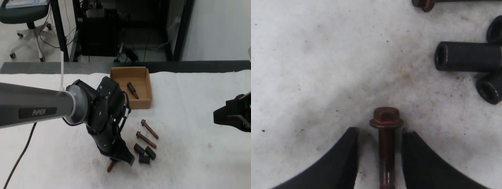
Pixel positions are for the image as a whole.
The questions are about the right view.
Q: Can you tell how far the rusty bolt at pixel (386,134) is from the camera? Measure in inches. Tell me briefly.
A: It's roughly 4.4 inches from the lens.
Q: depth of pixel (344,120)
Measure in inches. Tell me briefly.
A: It's 4.8 inches away.
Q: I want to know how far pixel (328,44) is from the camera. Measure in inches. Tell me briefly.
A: Depth: 4.8 inches.
